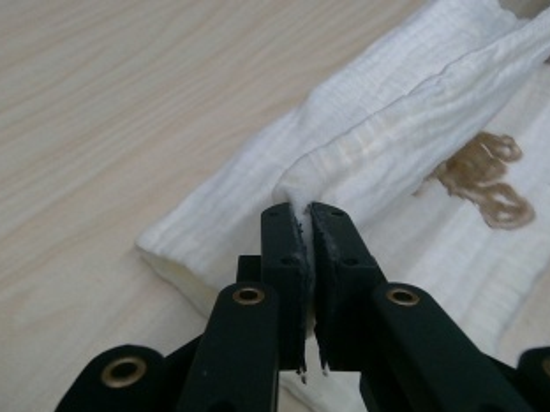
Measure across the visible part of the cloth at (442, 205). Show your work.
Physical size ≈ 15.4 cm
Opposite edges: (331, 78), (523, 298)
Size in pixels = √((523 - 331)² + (298 - 78)²) = 292 px
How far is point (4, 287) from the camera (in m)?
0.16
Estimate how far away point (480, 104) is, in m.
0.17
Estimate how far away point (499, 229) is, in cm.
18.0
